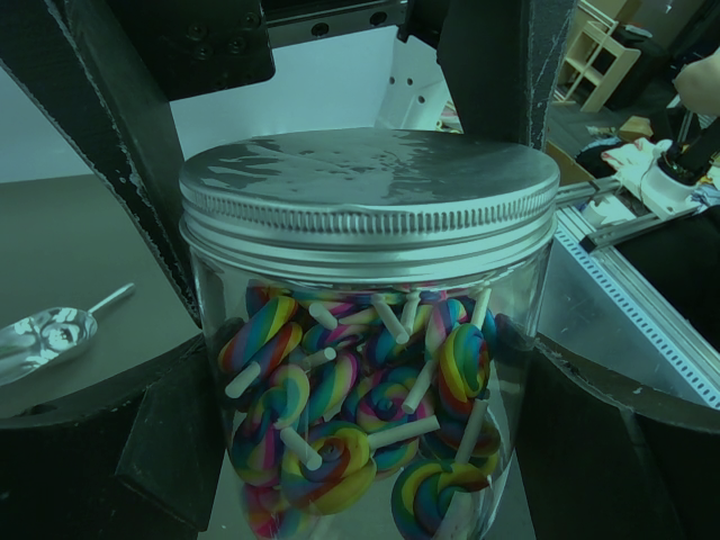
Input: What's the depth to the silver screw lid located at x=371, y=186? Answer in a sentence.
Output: That's 7.5 cm.
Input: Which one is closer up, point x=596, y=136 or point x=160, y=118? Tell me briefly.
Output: Point x=160, y=118, by the look of it.
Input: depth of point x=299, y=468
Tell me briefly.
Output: Roughly 9.0 cm.
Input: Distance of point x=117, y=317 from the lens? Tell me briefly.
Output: 50.4 cm or so.
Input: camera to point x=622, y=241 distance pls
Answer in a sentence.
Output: I'd estimate 89.4 cm.
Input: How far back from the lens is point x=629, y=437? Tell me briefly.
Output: Looks like 6.9 cm.
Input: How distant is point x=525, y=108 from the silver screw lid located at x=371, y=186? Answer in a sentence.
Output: I get 5.9 cm.
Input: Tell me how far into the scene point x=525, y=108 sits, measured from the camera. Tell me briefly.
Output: Somewhere near 11.0 cm.
